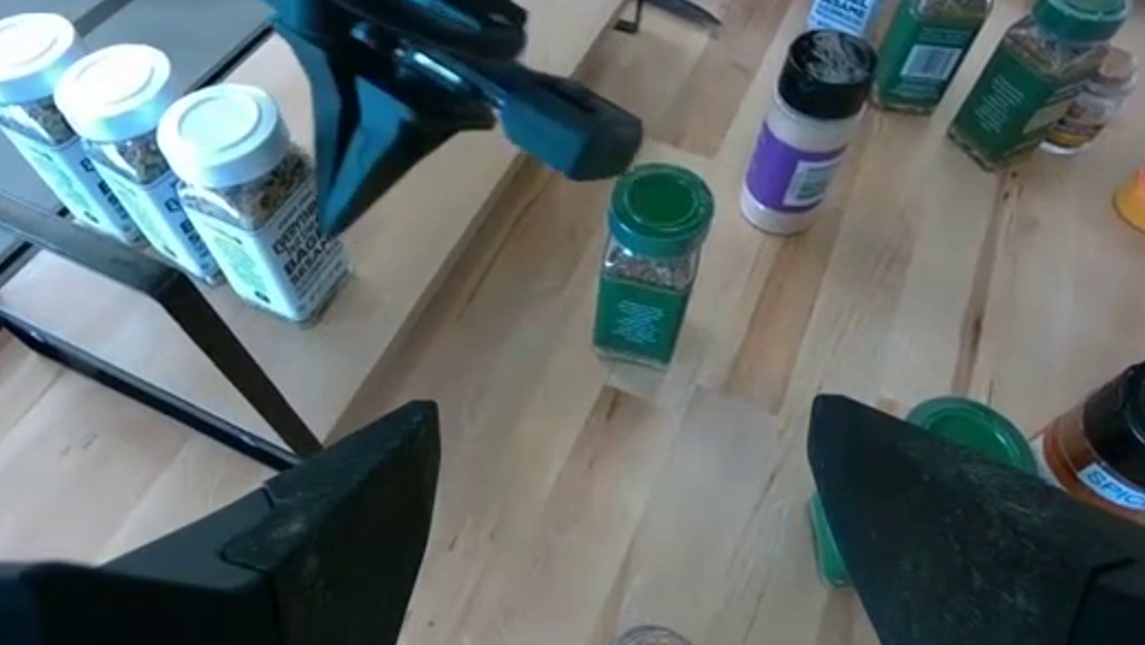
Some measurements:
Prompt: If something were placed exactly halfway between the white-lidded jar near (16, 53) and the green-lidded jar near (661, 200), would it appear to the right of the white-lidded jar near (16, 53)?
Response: yes

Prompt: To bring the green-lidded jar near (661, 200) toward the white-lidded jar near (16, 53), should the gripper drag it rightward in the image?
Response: no

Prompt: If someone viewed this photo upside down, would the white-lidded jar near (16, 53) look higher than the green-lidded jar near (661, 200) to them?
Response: no

